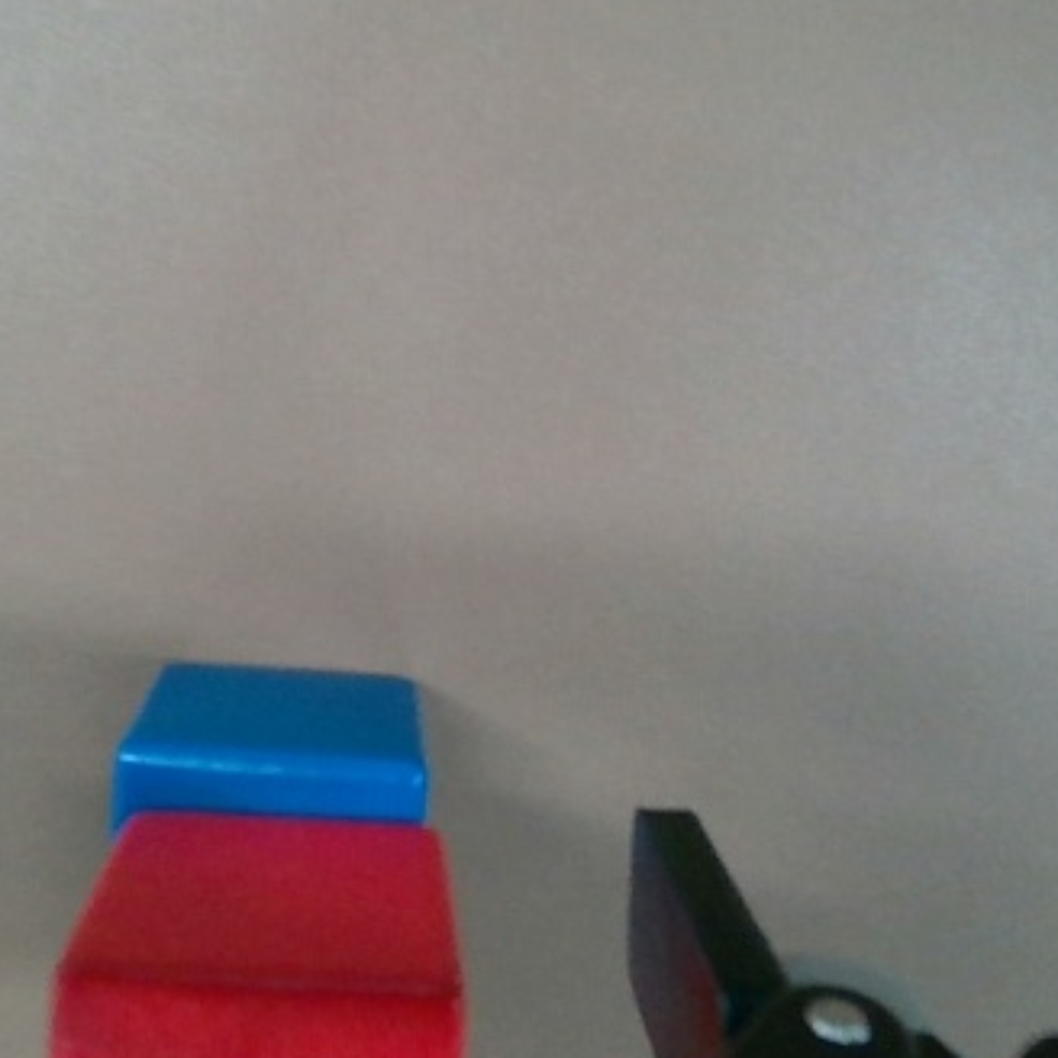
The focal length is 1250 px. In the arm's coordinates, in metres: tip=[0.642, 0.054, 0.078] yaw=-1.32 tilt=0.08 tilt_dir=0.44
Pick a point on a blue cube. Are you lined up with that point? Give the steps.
Blue cube: pixel (272, 743)
Going straight down, the gripper lands at: (293, 755)
Offset right in the image ≈ -0.003 m
Offset up in the image ≈ 0.000 m
Image right, in the arm's axes = (cos(yaw), sin(yaw)) = (cos(-1.32), sin(-1.32)) = (0.248, -0.969)
Image up, in the arm's axes = (-sin(yaw), cos(yaw)) = (0.969, 0.248)
Move = offset right × image right + offset up × image up = -0.003 × (0.248, -0.969) + 0.000 × (0.969, 0.248) = (-0.001, 0.003) m
Target = tip + move = (0.642, 0.054) + (-0.001, 0.003) = (0.641, 0.057) m
Length of the move = √((-0.001)² + 0.003²) = 0.003 m
Lined up (within 0.02 m)? 0.003 < 0.02, so yes
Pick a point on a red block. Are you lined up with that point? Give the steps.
Red block: pixel (259, 978)
Going straight down, the gripper lands at: (293, 755)
Offset right in the image ≈ 0.000 m
Offset up in the image ≈ -0.006 m
Image right, in the arm's axes = (cos(yaw), sin(yaw)) = (cos(-1.32), sin(-1.32)) = (0.248, -0.969)
Image up, in the arm's axes = (-sin(yaw), cos(yaw)) = (0.969, 0.248)
Move = offset right × image right + offset up × image up = 0.000 × (0.248, -0.969) + (-0.006) × (0.969, 0.248) = (-0.006, -0.001) m
Target = tip + move = (0.642, 0.054) + (-0.006, -0.001) = (0.636, 0.053) m
Length of the move = √((-0.006)² + (-0.001)²) = 0.006 m
Lined up (within 0.02 m)? 0.006 < 0.02, so yes
